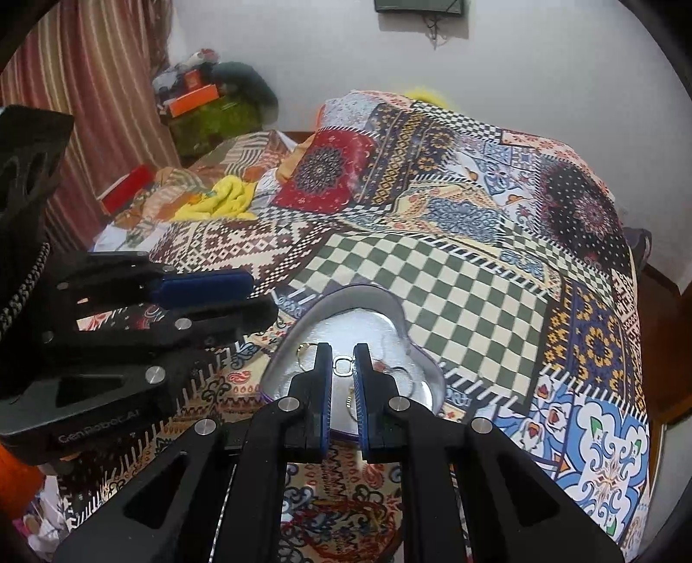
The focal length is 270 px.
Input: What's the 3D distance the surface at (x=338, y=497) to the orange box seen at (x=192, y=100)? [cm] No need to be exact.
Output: 163
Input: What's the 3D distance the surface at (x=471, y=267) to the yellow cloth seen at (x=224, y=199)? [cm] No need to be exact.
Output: 51
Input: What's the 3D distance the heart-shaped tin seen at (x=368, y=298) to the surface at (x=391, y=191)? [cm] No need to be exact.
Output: 33
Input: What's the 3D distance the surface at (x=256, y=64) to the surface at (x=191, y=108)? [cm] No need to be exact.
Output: 50
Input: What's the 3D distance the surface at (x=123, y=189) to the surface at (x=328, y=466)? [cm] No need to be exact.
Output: 126
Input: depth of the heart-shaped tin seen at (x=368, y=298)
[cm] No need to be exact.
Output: 18
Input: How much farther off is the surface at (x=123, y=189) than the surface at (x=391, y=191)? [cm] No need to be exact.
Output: 37
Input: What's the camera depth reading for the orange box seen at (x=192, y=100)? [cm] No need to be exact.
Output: 102
